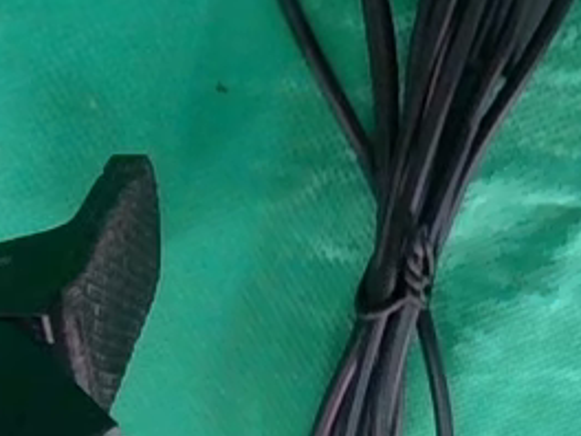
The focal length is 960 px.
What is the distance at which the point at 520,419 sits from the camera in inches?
6.92

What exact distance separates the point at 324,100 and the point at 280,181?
16mm

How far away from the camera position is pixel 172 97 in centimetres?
15.4

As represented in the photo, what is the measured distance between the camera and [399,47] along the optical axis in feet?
0.497

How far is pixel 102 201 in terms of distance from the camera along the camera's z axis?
131mm

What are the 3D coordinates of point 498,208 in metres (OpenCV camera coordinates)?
(0.035, -0.002, 0.160)

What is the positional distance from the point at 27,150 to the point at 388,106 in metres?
0.057

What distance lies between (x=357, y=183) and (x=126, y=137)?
0.038 meters

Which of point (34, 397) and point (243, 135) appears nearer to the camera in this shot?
point (34, 397)

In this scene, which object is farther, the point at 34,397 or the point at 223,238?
the point at 223,238

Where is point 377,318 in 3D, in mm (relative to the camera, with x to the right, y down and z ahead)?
(15, 17, 164)

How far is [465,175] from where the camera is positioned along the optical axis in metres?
0.156

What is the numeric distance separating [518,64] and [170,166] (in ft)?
0.191

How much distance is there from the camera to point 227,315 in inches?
6.61

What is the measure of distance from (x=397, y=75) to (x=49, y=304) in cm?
6.7

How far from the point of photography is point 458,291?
166 mm

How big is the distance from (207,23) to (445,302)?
0.205 ft

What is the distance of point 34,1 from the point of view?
14.8 centimetres

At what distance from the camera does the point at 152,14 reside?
5.86 inches

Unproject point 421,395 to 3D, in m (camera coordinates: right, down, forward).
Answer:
(0.024, 0.032, 0.174)
